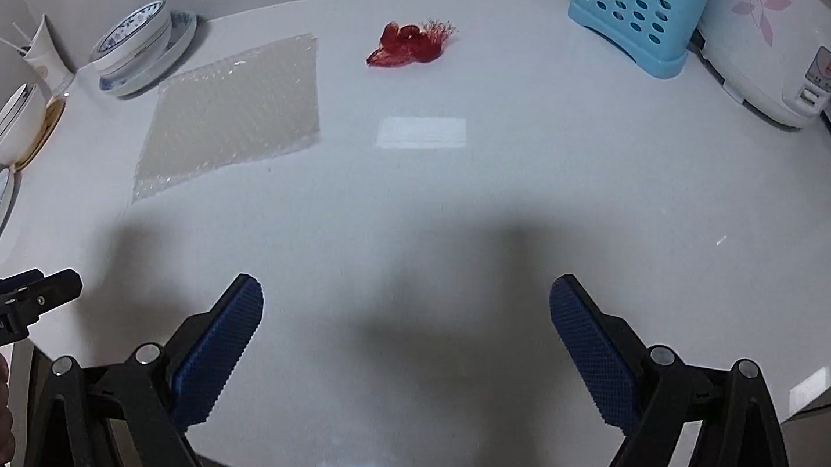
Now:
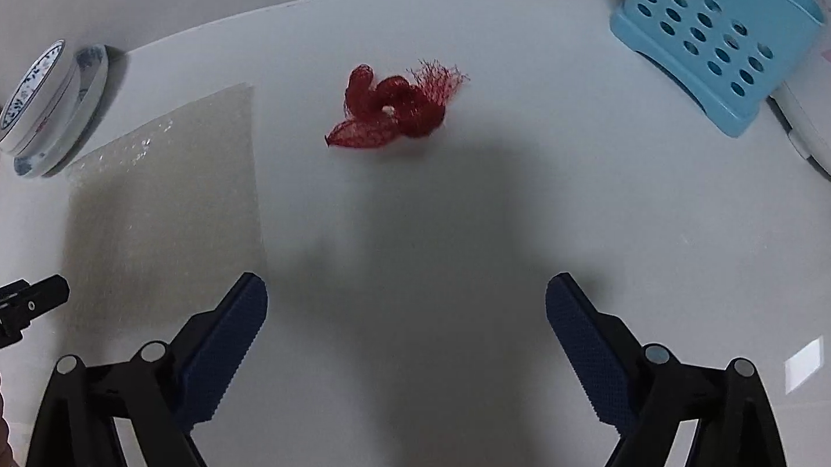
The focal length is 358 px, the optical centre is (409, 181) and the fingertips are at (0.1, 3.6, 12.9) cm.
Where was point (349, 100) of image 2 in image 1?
[383, 40]
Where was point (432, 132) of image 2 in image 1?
[433, 61]
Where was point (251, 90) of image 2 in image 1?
[314, 39]
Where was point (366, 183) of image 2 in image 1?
[390, 84]
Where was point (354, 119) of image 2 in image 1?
[385, 48]
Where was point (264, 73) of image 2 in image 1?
[324, 30]
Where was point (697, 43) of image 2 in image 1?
[621, 11]
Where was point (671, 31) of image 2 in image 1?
[604, 6]
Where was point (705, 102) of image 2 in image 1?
[634, 54]
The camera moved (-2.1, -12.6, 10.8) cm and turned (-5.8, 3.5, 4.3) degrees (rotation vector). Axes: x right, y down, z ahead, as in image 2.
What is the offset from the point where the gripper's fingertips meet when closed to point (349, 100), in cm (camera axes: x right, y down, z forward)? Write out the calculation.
In image 1: (383, 40)
Lens distortion: too large to triangulate
Depth ≈ 22.5 cm
Right of the camera = (x − centre x) × depth / focal length = (349 − 409) × 22.5 / 358 = -3.8 cm
Down from the camera = (y − centre y) × depth / focal length = (100 − 181) × 22.5 / 358 = -5.1 cm
From the fingertips = (right, down, depth) − fingertips = (-3.8, -5.1, 22.5) − (0.1, 3.6, 12.9) = (-3.9, -8.7, 9.6) cm
Would closing now pinch that exact spot? no
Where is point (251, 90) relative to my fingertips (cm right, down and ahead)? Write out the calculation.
In image 1: (314, 39)
Lens distortion: too large to triangulate
Depth ≈ 26.3 cm
Right of the camera ≈ -12.7 cm
Down from the camera ≈ -7.4 cm
From the fingertips = (right, down, depth) − fingertips = (-12.7, -7.4, 26.3) − (0.1, 3.6, 12.9) = (-12.8, -11.0, 13.4) cm
Would closing now pinch that exact spot? no
